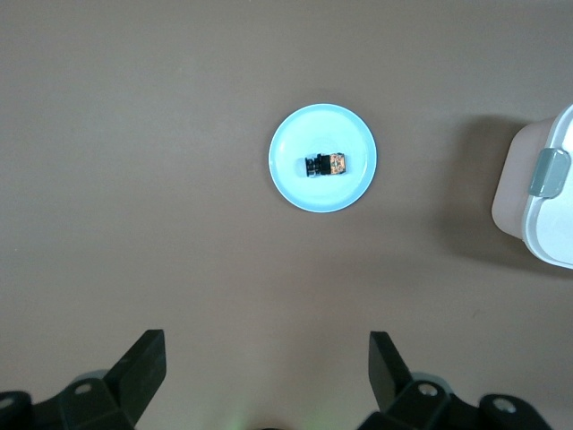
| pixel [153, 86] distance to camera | 60.8 centimeters |
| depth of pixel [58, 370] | 69.3 centimeters |
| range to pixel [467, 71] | 59.0 centimeters |
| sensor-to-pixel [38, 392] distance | 70.2 centimeters |
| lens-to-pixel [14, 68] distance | 60.9 centimeters |
